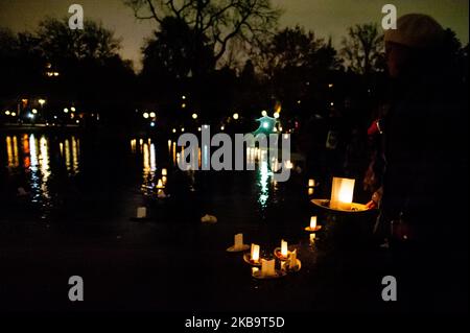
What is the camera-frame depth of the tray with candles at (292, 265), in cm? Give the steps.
Opposite edges: (282, 266), (301, 266)
Actual size across the line of sight ≈ 24.3 cm
Apparent size = 301 − 282 = 19 px
Focal length ≈ 370 px
Distance from the camera = focal length × actual size ÷ apparent size = 370 × 24.3 ÷ 19 = 473.2 cm
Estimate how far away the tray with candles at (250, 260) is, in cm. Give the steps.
Opposite edges: (242, 256), (261, 264)
Actual size across the line of sight ≈ 26.9 cm
Apparent size = √((261 − 242)² + (264 − 256)²) = 21 px
Distance from the camera = focal length × actual size ÷ apparent size = 370 × 26.9 ÷ 21 = 474.0 cm
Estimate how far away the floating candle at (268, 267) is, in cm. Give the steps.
Opposite edges: (268, 259), (268, 276)
Actual size across the line of sight ≈ 21.1 cm
Apparent size = 276 − 259 = 17 px
Distance from the camera = focal length × actual size ÷ apparent size = 370 × 21.1 ÷ 17 = 459.2 cm
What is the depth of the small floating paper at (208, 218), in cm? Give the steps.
Opposite edges: (200, 218), (217, 219)
Actual size across the line of sight ≈ 32.8 cm
Apparent size = √((217 − 200)² + (219 − 218)²) = 17 px
Distance from the camera = focal length × actual size ÷ apparent size = 370 × 32.8 ÷ 17 = 713.9 cm
